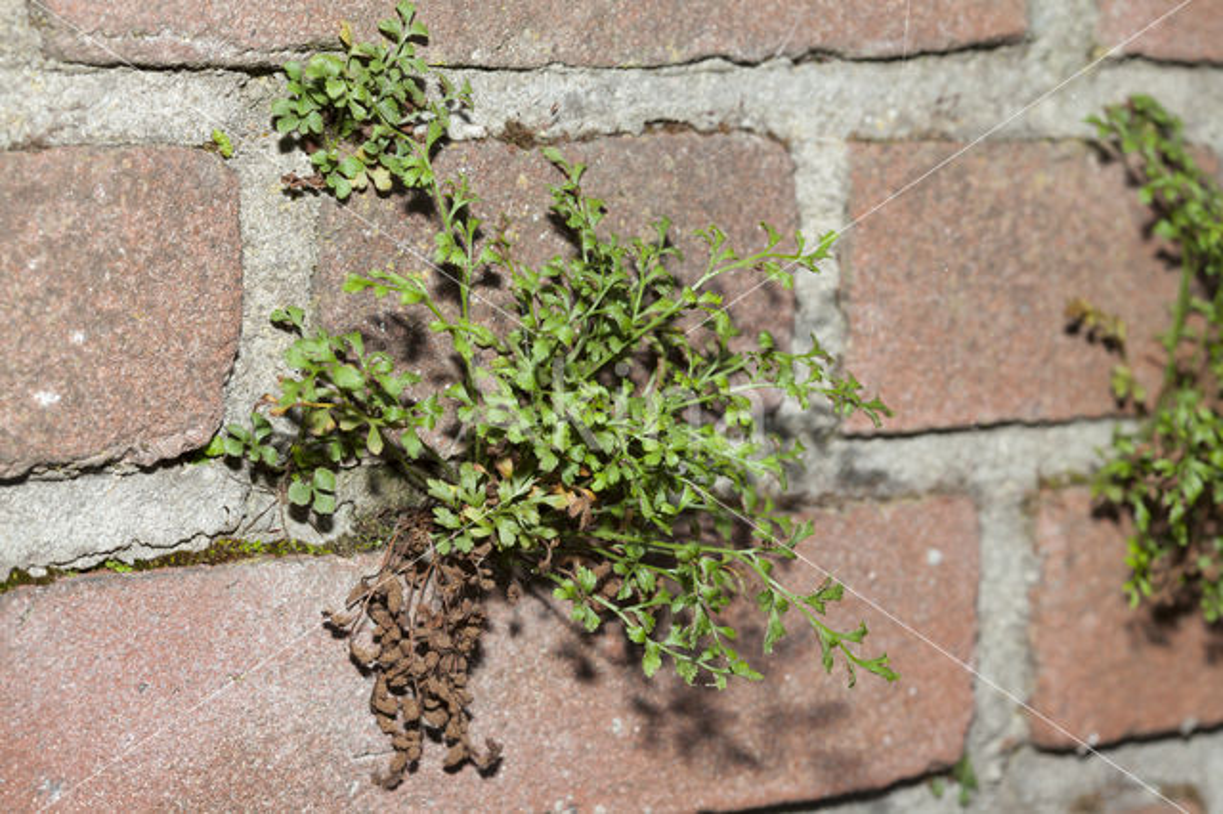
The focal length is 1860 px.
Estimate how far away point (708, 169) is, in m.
0.404
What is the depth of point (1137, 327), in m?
0.457
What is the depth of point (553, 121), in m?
0.392
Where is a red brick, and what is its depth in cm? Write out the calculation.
Position in the image: (526, 203)
Edges: (316, 276), (790, 188)
Span in pixels = sqrt((790 - 316)^2 + (276 - 188)^2) = 482 px
True span ≈ 10.2 cm
Distance = focal length * true span / span in pixels = 1860 * 10.2 / 482 = 39.4 cm
